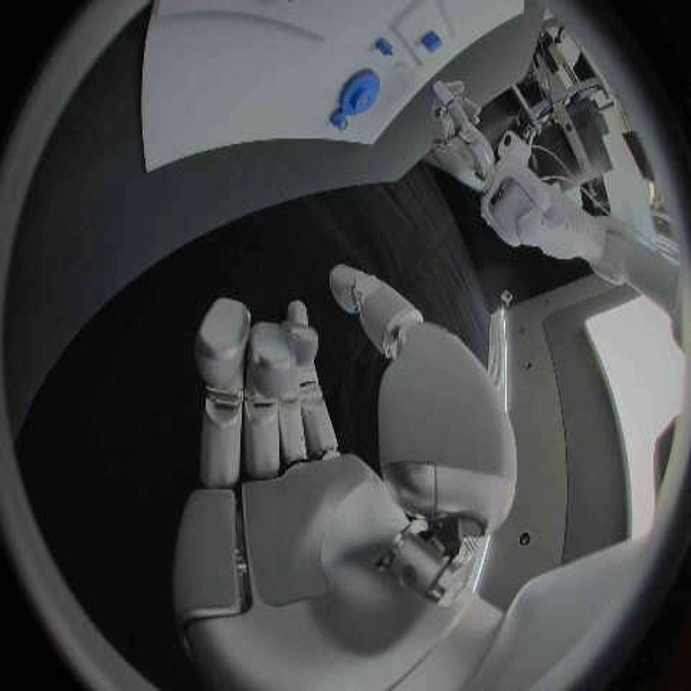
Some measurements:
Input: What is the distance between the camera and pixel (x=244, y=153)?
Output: It's about 16.8 cm away.
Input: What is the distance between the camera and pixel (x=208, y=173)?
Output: It's about 15.3 cm away.
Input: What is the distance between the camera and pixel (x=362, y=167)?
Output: It's about 41.7 cm away.
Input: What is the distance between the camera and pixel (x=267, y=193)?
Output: It's about 27.2 cm away.
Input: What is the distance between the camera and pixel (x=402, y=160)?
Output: It's about 52.2 cm away.
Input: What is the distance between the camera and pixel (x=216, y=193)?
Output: It's about 18.9 cm away.
